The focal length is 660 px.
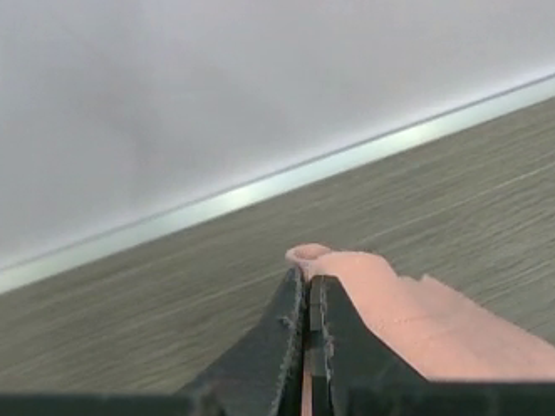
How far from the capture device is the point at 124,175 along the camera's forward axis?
32.5 cm

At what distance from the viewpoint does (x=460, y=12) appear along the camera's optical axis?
1.001 feet

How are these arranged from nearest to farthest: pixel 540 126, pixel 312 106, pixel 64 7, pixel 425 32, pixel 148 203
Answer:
pixel 64 7, pixel 425 32, pixel 312 106, pixel 148 203, pixel 540 126

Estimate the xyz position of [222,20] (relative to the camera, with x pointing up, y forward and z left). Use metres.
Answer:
(0.071, 0.253, 0.021)

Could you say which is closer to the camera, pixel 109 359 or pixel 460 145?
pixel 109 359

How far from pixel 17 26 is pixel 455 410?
0.724 ft

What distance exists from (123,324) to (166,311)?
0.023 m

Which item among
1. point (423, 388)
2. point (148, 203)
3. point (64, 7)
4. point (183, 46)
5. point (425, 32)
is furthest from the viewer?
point (148, 203)

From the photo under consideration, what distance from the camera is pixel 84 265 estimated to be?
364 millimetres

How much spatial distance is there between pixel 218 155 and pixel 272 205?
50 millimetres

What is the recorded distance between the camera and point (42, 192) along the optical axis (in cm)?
31.2

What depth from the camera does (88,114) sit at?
272 mm

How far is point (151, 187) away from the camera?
34.6 centimetres

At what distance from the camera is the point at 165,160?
1.070 feet

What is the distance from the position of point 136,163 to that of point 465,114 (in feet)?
0.653

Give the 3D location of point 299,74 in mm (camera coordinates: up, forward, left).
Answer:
(61, 302, -10)

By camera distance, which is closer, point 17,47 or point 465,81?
point 17,47

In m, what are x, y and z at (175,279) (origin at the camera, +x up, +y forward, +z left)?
(-0.038, 0.361, 0.055)

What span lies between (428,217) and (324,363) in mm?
291

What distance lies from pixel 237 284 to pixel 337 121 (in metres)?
0.104

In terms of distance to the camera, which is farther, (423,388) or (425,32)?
(425,32)

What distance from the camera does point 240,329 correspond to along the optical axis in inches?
13.82

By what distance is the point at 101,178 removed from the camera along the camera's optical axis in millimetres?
320
